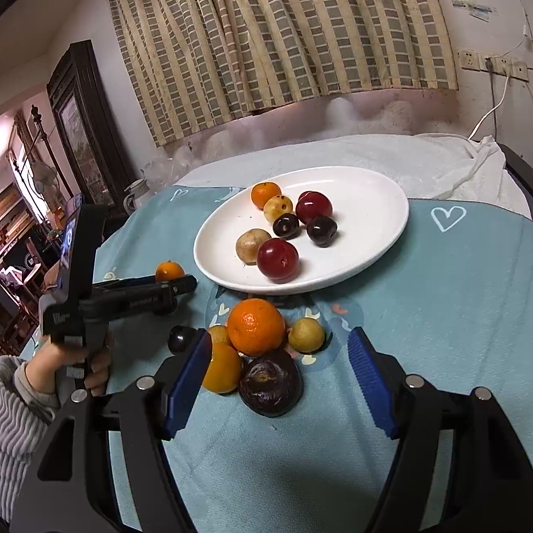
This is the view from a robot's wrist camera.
If the photo were rotated 90 degrees clockwise, which would be further right: the wrinkled dark fruit at pixel (272, 380) or the red fruit at pixel (276, 256)?
(1) the red fruit (2) the wrinkled dark fruit
Answer:
(1)
If you had to point to where the white plate at pixel (370, 206) isn't, would you point right or left of centre?
(1) left (2) right
Answer:
(1)
